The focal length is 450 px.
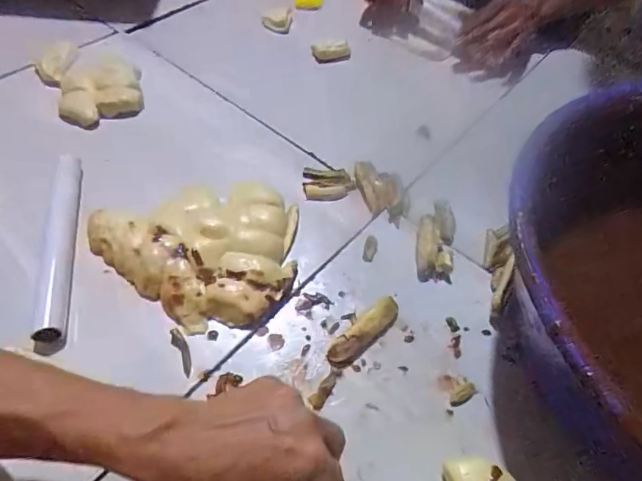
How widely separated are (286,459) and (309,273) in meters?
0.22

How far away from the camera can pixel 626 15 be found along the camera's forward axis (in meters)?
0.77

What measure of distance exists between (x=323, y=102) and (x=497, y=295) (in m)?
0.53

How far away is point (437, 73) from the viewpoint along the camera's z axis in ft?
2.43

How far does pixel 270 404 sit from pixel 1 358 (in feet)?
0.54

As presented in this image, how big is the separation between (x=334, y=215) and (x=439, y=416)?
23.8 centimetres

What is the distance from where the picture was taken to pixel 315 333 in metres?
0.42

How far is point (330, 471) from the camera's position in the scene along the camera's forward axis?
29.1 centimetres

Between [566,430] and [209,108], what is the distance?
55.1cm

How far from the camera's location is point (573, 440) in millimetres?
381

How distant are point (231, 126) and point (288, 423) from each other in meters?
0.42

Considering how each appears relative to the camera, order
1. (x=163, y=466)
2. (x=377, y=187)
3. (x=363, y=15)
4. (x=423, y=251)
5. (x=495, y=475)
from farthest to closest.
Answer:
1. (x=363, y=15)
2. (x=377, y=187)
3. (x=423, y=251)
4. (x=495, y=475)
5. (x=163, y=466)

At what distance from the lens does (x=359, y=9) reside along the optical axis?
30.82 inches

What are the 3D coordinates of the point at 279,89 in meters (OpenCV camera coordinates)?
(-0.077, -0.281, 0.835)

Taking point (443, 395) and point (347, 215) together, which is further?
point (347, 215)

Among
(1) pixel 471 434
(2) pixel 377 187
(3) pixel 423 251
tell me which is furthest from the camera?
(2) pixel 377 187

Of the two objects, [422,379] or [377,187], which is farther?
[377,187]

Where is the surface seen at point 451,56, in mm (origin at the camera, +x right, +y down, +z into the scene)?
(209, -294, 722)

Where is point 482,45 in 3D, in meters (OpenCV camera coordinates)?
(0.251, -0.302, 0.700)

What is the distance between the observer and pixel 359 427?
0.38m

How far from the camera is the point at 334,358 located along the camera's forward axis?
0.41 m

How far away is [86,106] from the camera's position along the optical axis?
575mm
